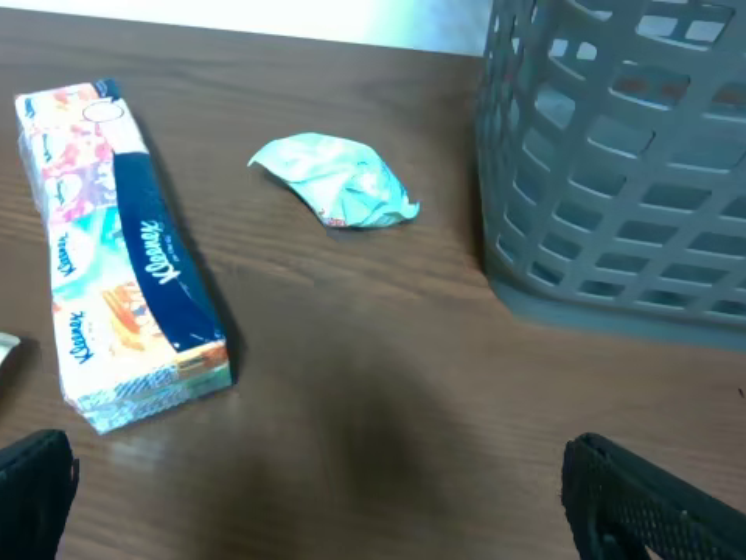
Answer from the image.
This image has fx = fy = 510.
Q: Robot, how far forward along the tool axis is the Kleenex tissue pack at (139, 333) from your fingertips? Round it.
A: about 13 centimetres
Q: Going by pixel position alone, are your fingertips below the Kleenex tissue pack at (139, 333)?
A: yep
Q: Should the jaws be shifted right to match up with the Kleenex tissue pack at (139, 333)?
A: nope
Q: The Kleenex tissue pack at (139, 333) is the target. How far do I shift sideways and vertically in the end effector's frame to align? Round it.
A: 8 centimetres to the left, 5 centimetres down
